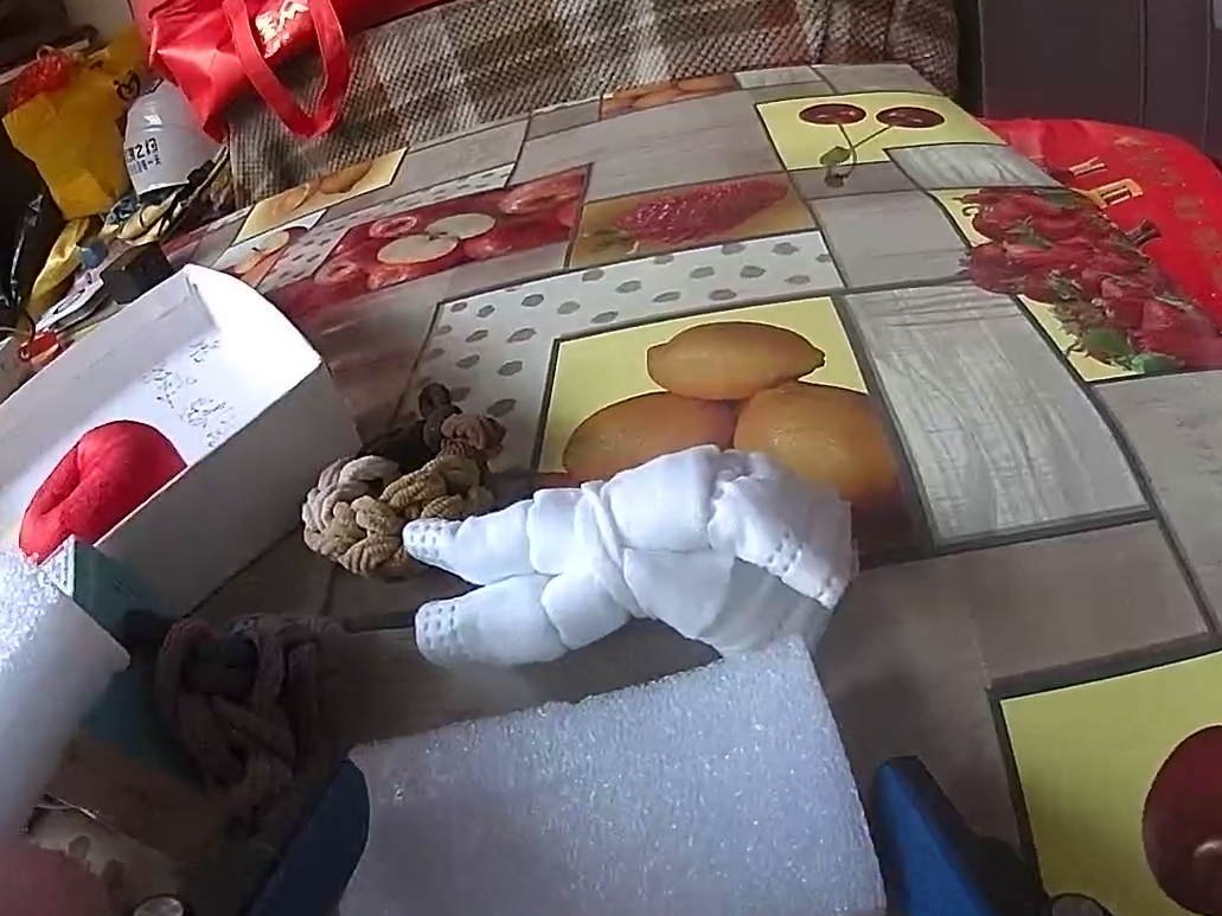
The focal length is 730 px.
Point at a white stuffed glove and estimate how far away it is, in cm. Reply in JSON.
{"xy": [639, 558], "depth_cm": 12.5}
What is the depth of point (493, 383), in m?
0.243
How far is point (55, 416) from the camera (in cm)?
32.4
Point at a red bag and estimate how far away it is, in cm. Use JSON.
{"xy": [1160, 238], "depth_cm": 38.2}
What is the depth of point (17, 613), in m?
0.101
